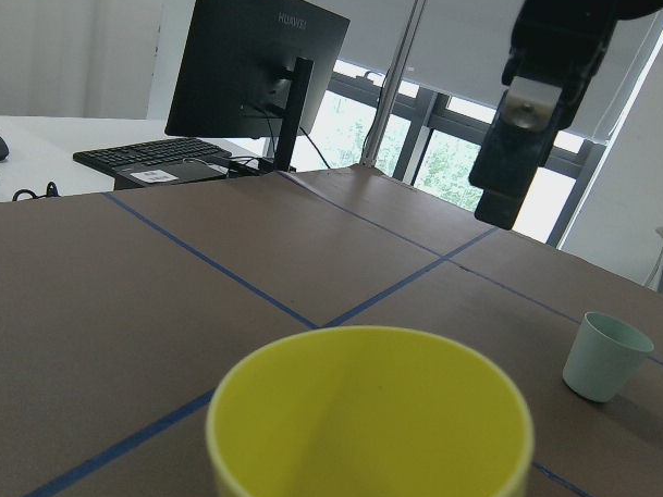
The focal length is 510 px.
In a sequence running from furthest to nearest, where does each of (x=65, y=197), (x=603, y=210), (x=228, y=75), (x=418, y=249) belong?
(x=603, y=210) > (x=228, y=75) > (x=418, y=249) > (x=65, y=197)

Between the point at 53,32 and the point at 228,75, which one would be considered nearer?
the point at 228,75

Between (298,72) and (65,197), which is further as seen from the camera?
(298,72)

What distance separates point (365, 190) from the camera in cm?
113.4

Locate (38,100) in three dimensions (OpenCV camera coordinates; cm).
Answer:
(-139.7, -70.7, 238.8)

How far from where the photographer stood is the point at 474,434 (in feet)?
0.393

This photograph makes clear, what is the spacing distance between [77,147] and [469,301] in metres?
0.939

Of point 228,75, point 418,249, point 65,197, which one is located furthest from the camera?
point 228,75

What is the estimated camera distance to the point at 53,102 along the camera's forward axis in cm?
237.3

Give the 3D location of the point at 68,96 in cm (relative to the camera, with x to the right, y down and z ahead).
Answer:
(-124.2, -71.9, 236.5)

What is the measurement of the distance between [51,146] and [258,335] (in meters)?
0.869

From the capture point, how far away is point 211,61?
95.4 centimetres

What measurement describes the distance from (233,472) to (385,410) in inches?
1.74

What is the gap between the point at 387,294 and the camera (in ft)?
2.264

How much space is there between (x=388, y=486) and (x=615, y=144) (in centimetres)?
223.2

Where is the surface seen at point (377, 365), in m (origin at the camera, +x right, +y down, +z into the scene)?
(0.012, 0.031, 0.134)

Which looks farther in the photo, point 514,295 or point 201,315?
point 514,295

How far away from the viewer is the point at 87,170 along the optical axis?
1048 mm

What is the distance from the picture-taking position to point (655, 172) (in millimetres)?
1966

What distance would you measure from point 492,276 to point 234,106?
627 mm

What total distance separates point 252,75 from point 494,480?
105.9 centimetres

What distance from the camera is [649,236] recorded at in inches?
79.40

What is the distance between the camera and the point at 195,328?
49.6 cm
